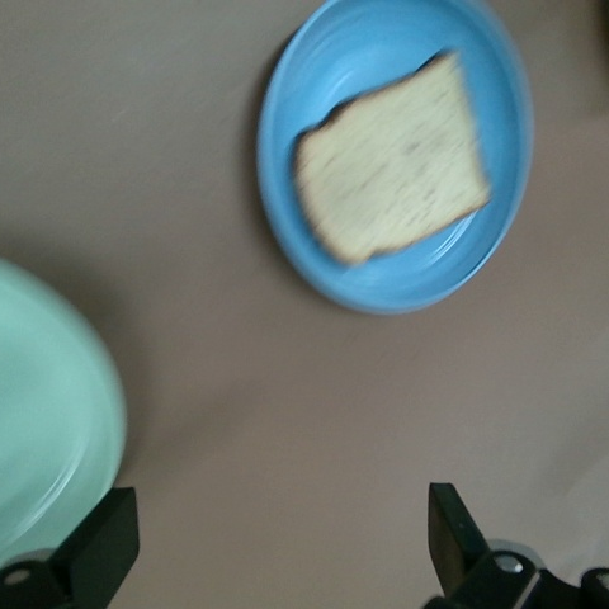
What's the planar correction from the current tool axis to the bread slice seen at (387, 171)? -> Right 5.3cm, up 13.4cm.
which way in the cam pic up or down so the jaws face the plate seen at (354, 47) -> Up.
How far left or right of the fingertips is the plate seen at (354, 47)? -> Right 3.2cm.
